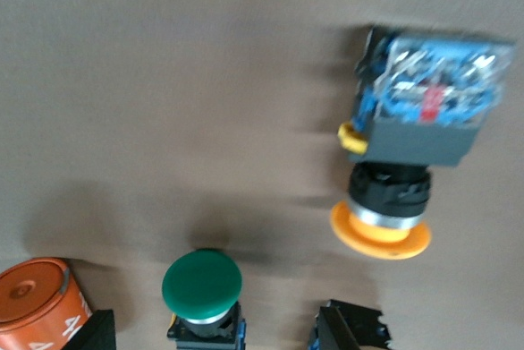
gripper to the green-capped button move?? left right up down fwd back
The gripper-frame move from the fingertips to the green-capped button is 7 mm to the left, 16 mm up and 1 mm forward.
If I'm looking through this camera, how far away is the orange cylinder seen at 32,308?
From the viewpoint of this photo, the orange cylinder seen at 32,308 is 167 mm away.
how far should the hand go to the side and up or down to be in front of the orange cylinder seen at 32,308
To face the orange cylinder seen at 32,308 head-on, the hand should translate 91 mm to the left and 2 mm up.
